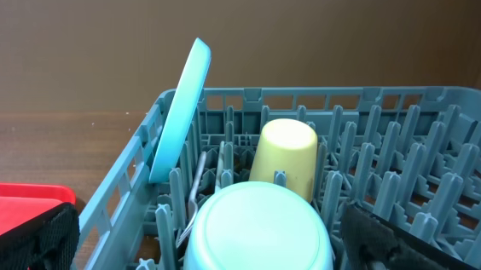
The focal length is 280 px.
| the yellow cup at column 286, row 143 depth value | 27.4 centimetres |
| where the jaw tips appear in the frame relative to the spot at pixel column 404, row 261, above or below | Above |
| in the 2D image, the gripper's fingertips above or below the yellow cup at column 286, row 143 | Below |
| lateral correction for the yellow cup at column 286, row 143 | Right |
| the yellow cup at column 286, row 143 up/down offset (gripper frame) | Down: 6.7 centimetres |
